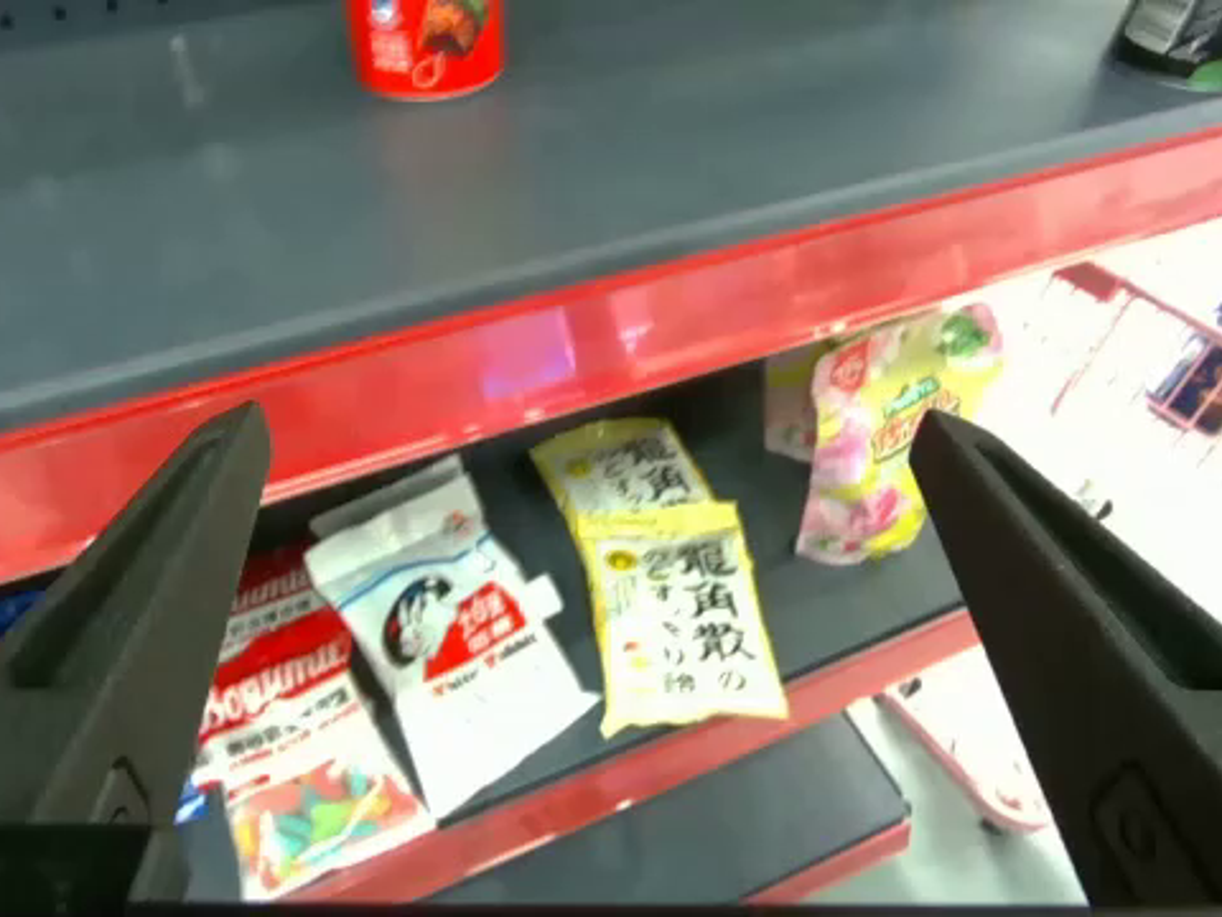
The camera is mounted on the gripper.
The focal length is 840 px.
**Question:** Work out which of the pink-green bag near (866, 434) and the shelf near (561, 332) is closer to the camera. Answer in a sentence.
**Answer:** Of the pink-green bag near (866, 434) and the shelf near (561, 332), the camera is closer to the shelf.

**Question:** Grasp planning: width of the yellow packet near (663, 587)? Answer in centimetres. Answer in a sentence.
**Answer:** The real-world width of the yellow packet near (663, 587) is close to 12.8cm.

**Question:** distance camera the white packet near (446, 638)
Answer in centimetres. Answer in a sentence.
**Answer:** Relative to the camera, the white packet near (446, 638) sits at a depth of 60.5cm.

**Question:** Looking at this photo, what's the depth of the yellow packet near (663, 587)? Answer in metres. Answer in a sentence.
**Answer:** Looking through the camera, the yellow packet near (663, 587) is about 0.654m away.

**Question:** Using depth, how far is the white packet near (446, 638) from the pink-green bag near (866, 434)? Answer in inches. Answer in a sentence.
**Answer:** Going straight from the white packet near (446, 638) to the pink-green bag near (866, 434) covers 13.3in.

